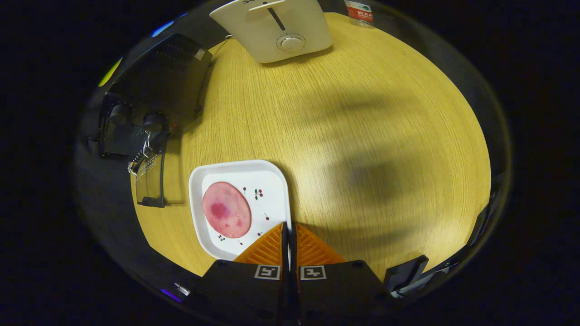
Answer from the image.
Find the distance between the wooden table at (361, 136) and the white square plate at (268, 181). Answer in inches. Just the number.

4.4

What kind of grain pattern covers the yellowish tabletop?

Wood

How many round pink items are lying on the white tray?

There is one round pink item on the tray.

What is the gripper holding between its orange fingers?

Nothing that can be seen

Depth to the spot at (321, 88), please. Answer in inches. Just the number.

6.0

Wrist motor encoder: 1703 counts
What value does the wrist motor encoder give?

The wrist motor encoder reads 1703 counts.

Check: the wooden table at (361, 136) nearer than 7.1 inches to camera?

Yes.

